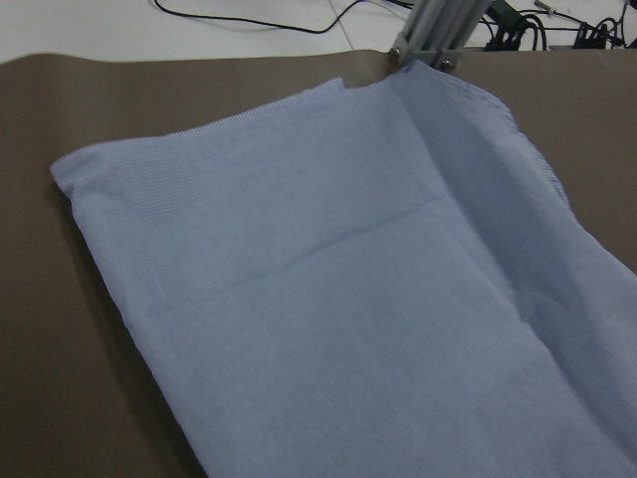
From where the picture was taken, the shirt at (348, 299) is about 33.7 centimetres away.
For the spot at pixel (273, 317) versus the spot at pixel (409, 237), closer to the camera is the spot at pixel (273, 317).
The distance from the camera to the spot at pixel (561, 427) is 33.0 centimetres.
